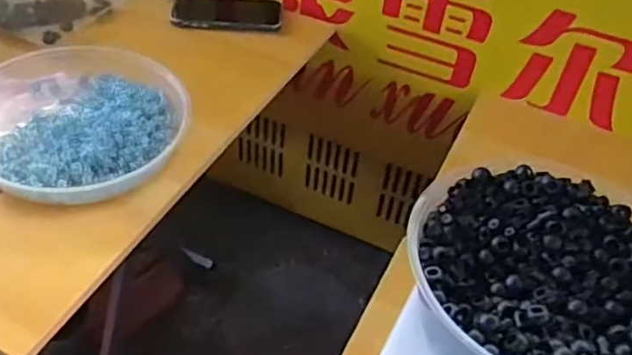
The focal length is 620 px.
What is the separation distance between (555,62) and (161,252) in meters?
0.775

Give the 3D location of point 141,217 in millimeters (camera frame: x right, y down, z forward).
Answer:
(-178, 40, 618)

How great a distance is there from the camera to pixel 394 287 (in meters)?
0.598

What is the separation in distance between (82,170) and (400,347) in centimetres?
35.8

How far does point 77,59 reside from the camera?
0.755m

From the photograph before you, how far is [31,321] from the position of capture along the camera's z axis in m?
0.521

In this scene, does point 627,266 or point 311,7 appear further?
point 311,7

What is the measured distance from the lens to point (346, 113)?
1.076m

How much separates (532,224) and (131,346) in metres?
0.778

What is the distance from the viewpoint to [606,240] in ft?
1.836

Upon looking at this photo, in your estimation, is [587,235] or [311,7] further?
[311,7]

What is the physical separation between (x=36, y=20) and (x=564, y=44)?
0.693m

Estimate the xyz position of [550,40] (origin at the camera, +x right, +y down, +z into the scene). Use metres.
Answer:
(0.283, -0.167, 0.783)

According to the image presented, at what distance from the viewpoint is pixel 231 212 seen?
49.89 inches

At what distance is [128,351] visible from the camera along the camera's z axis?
3.539ft

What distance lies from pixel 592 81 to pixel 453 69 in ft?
0.561

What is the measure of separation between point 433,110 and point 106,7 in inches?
19.42

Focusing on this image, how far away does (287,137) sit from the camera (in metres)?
1.178

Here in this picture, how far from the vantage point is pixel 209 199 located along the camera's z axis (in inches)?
49.67

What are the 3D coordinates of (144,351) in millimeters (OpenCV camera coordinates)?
(-309, 309, 1086)
